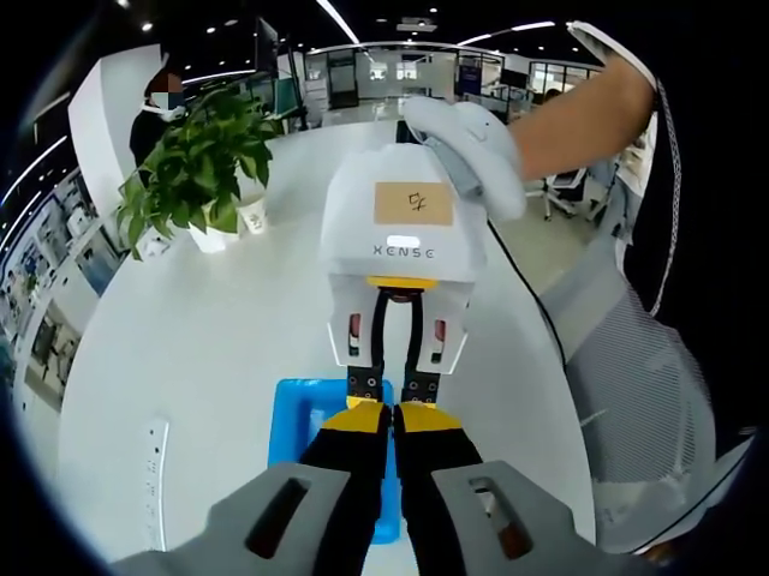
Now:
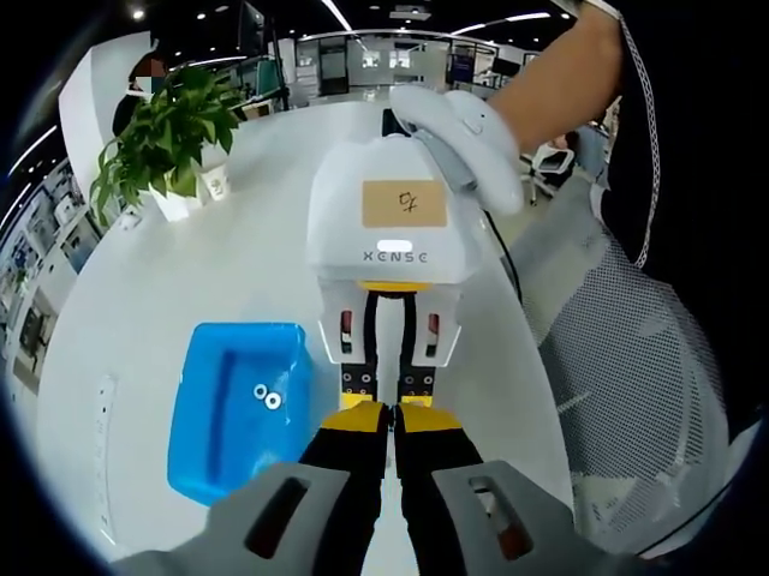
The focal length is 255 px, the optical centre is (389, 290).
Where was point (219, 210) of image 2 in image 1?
[258, 244]
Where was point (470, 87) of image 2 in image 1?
[479, 99]
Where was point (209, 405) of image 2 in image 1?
[293, 449]
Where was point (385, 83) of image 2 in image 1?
[393, 95]
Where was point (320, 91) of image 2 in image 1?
[330, 105]
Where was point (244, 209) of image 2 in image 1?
[288, 247]
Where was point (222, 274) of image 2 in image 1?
[281, 318]
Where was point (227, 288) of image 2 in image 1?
[290, 334]
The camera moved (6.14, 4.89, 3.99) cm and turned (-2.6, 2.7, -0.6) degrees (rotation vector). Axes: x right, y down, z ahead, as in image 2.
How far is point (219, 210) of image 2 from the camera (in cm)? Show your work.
In image 1: (258, 244)
Lens distortion: too large to triangulate
Estimated depth: about 42.7 cm
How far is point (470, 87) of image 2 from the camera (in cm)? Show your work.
In image 1: (479, 99)
Lens distortion: too large to triangulate
Estimated depth: about 353.0 cm
